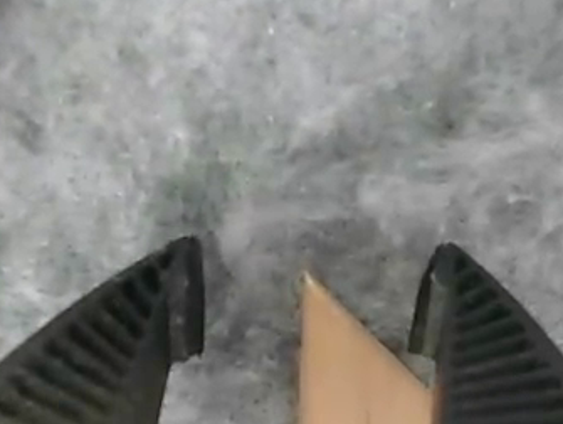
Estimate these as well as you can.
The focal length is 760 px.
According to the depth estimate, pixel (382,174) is 12.6 centimeters from the camera.
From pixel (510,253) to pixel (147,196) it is 6.2 centimeters.
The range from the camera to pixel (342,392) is 13.2 centimeters.
